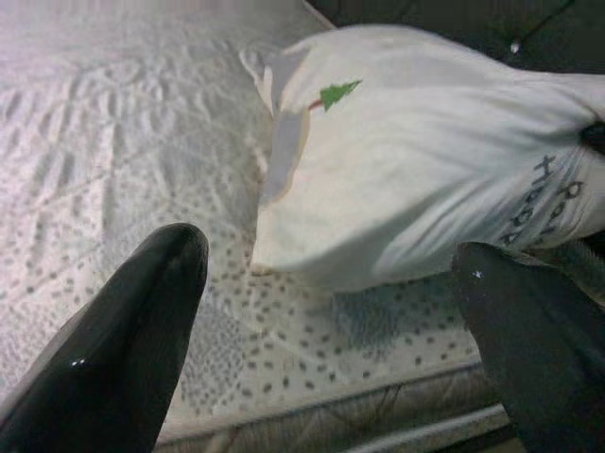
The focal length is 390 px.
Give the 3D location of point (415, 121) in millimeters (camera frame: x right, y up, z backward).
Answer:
(89, 89, -321)

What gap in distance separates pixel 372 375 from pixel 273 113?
0.430m

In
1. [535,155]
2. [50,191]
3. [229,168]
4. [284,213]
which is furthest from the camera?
[229,168]

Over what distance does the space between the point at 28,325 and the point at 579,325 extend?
0.393 m

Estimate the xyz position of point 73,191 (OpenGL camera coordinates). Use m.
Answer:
(-0.281, 0.044, -0.456)

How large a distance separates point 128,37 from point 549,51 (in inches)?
32.24

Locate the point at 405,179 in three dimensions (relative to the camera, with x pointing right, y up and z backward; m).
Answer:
(0.076, 0.038, -0.305)

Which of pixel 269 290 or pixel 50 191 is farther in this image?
pixel 50 191

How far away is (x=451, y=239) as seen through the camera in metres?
0.297

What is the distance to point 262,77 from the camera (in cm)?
78.5

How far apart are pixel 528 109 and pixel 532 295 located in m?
0.262

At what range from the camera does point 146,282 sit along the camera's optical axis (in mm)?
71

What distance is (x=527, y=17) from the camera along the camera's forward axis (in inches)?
21.91

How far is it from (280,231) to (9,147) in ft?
1.367

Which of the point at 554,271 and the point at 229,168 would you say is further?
the point at 229,168

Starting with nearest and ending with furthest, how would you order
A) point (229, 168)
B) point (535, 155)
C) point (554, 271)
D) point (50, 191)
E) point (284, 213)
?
point (554, 271)
point (535, 155)
point (284, 213)
point (50, 191)
point (229, 168)

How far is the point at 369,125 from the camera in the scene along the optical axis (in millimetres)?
352

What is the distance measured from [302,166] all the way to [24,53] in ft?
2.221

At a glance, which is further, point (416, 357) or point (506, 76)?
point (416, 357)

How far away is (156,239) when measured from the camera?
0.085 metres

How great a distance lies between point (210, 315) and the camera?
0.357 meters

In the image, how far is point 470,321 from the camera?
0.302 feet

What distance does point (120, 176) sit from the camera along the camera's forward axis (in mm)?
488
